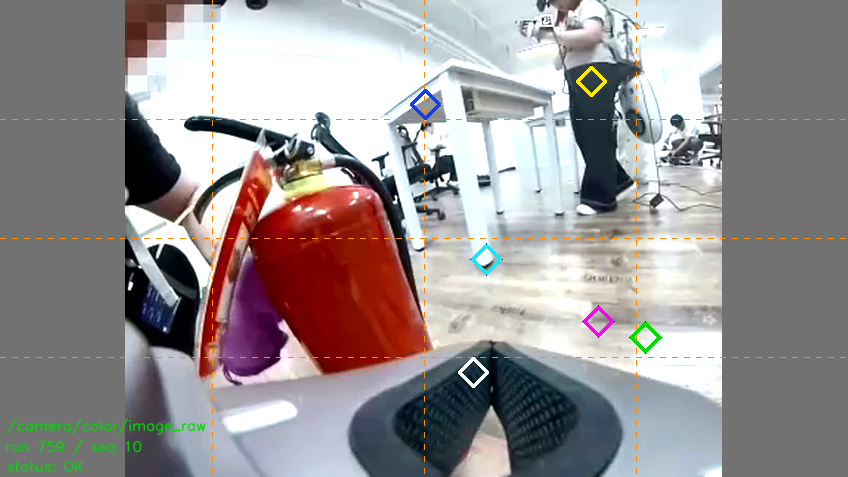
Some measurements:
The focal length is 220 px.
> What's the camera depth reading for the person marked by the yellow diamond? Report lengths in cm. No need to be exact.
Around 78 cm.
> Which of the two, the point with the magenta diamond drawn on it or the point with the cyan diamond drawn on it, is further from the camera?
The point with the cyan diamond drawn on it.
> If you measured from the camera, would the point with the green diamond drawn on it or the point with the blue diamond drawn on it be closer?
The point with the green diamond drawn on it.
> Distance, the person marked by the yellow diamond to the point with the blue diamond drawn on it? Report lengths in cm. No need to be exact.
Around 86 cm.
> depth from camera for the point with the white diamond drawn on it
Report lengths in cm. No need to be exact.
Around 9 cm.
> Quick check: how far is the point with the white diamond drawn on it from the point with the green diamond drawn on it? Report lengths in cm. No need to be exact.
Around 51 cm.
